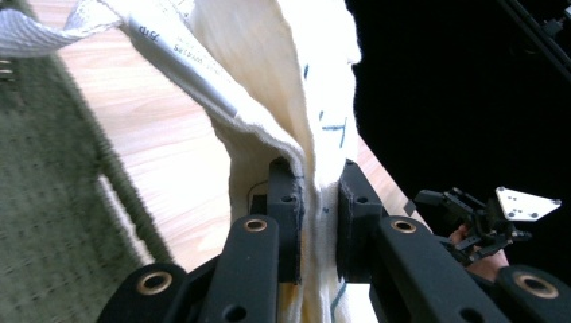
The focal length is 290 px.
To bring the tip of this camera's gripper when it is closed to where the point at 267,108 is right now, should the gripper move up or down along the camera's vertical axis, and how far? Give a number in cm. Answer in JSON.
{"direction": "up", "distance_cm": 2.3}

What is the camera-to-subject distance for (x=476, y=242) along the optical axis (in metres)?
0.422

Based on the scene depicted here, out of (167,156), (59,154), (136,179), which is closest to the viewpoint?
(59,154)

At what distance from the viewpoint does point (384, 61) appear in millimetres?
1264

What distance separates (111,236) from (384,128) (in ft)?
4.178

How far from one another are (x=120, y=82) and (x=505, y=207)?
0.529 meters

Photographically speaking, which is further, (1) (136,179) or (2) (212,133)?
(2) (212,133)

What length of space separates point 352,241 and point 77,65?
1.189ft

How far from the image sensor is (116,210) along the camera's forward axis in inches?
7.81

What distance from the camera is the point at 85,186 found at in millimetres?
213

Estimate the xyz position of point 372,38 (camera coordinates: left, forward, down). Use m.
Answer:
(-0.387, 1.275, -0.539)

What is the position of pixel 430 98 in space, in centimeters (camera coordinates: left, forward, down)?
(-59.5, 118.2, -25.3)

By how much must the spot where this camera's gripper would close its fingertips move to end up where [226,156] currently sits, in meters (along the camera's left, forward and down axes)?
(0.084, 0.263, -0.012)

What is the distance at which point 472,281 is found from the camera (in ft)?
0.174

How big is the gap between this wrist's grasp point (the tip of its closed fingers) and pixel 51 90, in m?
0.194

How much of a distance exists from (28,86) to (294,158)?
26.2cm

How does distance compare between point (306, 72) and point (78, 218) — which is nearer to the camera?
point (306, 72)

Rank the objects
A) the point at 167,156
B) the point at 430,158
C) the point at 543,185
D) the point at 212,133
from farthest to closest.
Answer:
the point at 430,158, the point at 543,185, the point at 212,133, the point at 167,156

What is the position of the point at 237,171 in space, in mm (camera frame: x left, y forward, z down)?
(19, 119, 4)

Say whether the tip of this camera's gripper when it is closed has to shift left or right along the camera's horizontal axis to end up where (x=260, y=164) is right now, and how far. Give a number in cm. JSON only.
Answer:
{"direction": "left", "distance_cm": 2.0}

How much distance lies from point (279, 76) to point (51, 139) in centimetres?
24.1

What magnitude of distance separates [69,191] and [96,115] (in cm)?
9.3

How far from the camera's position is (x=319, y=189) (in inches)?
3.45

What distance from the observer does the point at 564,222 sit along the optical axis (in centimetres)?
101.0

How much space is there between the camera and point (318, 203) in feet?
0.288

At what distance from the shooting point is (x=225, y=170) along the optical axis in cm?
36.3
